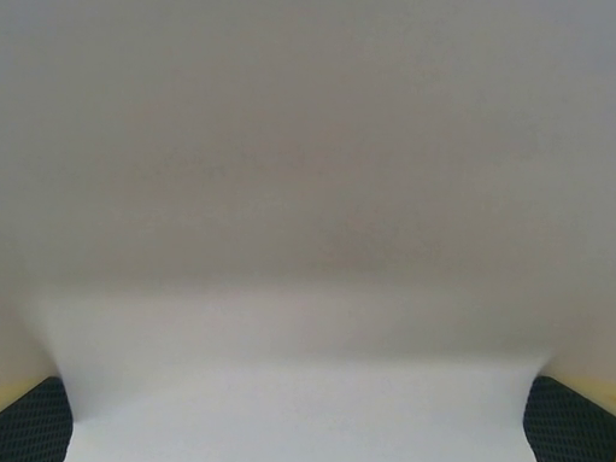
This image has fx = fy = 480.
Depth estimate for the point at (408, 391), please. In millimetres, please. 91 millimetres
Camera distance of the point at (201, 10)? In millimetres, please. 62 millimetres
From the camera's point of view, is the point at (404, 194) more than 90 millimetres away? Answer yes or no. no
